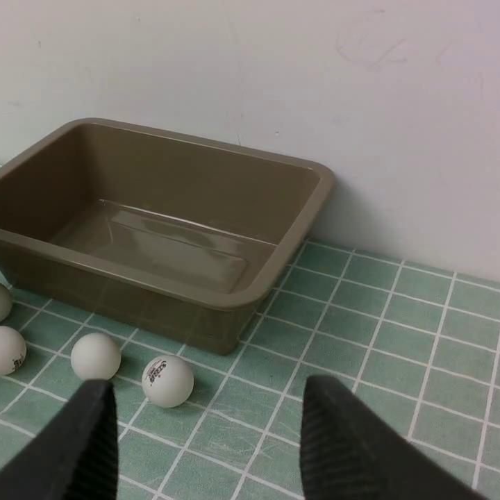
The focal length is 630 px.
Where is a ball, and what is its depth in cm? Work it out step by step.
Location: (166, 380)
Edge pixels: (149, 400), (185, 363)
Span in the image = √((185 − 149)² + (400 − 363)²) = 52 px
Real span ≈ 3.9 cm
Depth = focal length × real span / span in the image = 630 × 3.9 / 52 = 47.2 cm
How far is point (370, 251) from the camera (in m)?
0.651
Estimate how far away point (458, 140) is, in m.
0.542
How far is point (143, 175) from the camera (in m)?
0.691
